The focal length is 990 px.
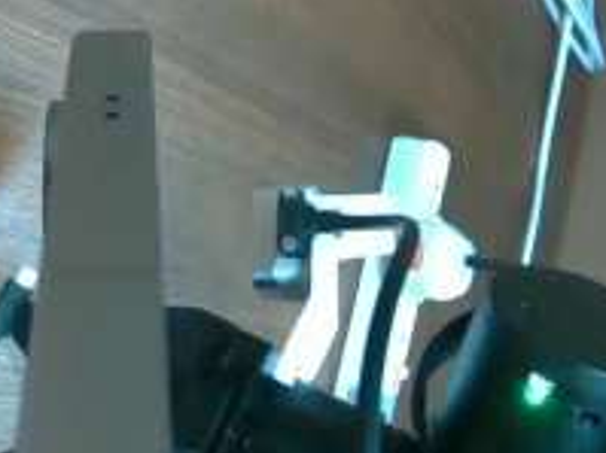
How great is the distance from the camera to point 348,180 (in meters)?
0.66

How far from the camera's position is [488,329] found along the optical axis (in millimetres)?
304

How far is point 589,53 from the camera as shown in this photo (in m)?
1.01

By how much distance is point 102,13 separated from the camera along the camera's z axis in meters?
0.43

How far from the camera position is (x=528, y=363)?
0.29 metres

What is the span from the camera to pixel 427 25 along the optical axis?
0.72m

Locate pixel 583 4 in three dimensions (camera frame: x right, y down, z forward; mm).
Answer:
(251, -206, 960)

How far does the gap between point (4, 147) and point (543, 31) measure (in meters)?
0.64

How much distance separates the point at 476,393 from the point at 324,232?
87mm

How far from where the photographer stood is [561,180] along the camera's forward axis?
103.0 centimetres

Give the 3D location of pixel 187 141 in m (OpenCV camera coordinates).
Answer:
(-0.060, -0.043, 0.499)

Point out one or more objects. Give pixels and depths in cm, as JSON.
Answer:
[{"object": "phone", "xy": [105, 360], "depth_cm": 8.0}]

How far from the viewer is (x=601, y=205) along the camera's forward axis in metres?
1.05

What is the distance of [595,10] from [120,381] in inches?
38.73
